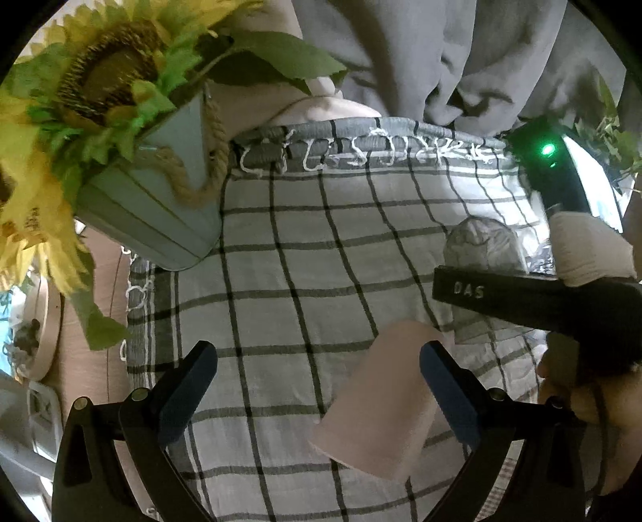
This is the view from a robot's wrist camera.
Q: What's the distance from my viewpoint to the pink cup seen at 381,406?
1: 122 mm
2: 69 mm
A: 1
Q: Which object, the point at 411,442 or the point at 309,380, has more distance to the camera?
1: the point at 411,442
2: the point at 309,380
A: 2
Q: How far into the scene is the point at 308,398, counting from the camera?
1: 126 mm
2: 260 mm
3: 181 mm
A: 3
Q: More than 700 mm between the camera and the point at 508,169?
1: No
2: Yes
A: 1
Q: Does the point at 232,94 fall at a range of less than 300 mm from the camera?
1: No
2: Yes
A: 2
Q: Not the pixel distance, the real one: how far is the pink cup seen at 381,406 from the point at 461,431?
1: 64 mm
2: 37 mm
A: 1
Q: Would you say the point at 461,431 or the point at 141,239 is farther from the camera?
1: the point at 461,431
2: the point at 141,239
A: 2
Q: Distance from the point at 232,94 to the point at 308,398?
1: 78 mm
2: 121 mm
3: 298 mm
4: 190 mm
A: 3
